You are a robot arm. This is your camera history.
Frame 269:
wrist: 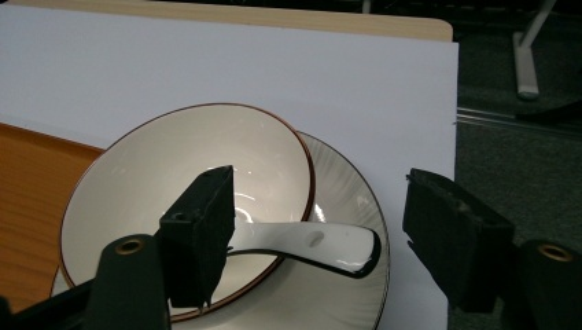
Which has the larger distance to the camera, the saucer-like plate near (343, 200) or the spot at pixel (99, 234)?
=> saucer-like plate near (343, 200)
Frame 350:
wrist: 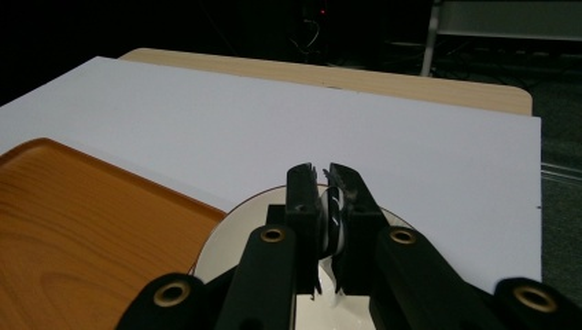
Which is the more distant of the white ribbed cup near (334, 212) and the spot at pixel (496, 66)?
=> spot at pixel (496, 66)
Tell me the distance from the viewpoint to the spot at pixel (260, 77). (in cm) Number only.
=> 49.8
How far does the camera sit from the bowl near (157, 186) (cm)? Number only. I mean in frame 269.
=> 16.8
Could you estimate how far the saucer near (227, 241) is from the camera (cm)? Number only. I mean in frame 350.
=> 17.5
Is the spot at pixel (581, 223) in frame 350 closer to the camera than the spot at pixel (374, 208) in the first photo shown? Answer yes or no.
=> No
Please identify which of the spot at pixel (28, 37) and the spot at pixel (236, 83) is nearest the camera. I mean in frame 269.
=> spot at pixel (236, 83)
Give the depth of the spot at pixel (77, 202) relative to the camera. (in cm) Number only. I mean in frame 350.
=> 31.7
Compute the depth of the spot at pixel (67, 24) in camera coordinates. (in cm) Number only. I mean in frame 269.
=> 42.9
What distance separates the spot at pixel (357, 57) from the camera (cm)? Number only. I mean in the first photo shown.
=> 30.5
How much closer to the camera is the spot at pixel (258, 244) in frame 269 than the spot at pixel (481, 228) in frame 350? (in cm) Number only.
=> 10.8
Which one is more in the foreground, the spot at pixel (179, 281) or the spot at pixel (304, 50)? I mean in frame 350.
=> spot at pixel (179, 281)
